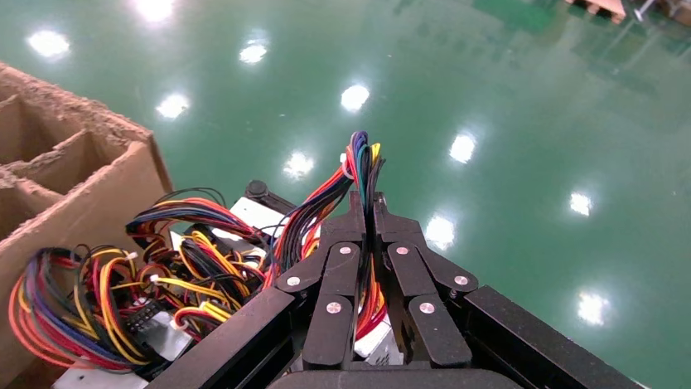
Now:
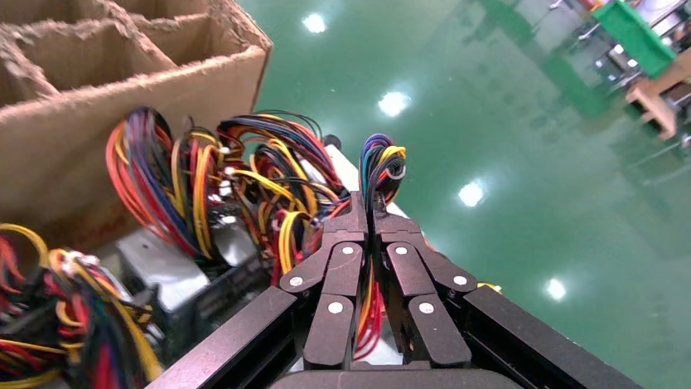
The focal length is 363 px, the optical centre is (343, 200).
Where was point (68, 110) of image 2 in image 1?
out of view
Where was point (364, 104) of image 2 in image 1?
[325, 112]
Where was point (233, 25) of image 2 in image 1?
[110, 130]
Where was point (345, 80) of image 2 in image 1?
[293, 99]
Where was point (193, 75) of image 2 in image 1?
[77, 198]
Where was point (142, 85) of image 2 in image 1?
[28, 231]
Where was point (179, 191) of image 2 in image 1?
[86, 319]
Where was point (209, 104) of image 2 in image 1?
[113, 212]
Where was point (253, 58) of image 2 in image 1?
[134, 155]
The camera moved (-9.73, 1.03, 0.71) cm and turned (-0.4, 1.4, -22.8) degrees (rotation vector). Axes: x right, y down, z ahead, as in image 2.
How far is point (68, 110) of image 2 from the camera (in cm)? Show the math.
Match in image 1: out of view, so can't triangulate
Estimated depth ~ 24.5 cm
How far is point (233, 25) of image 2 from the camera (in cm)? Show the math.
Match in image 1: (110, 130)
Lens distortion: small
Without the rotation = (110, 130) rotated by (0.4, -1.4, 22.8) degrees = (144, 38)
Parallax in x = 144 - 233 = -89 px
Pixels from centre = 144 - 343 = -199 px
Depth = (focal length * move right - pixels from centre * move ahead) / parallax = (363 * (-9.73) - (-199) * 0.71) / (-89) = (-3531.99 - (-141.29)) / (-89) = -3390.7 / (-89) = 38.1 cm
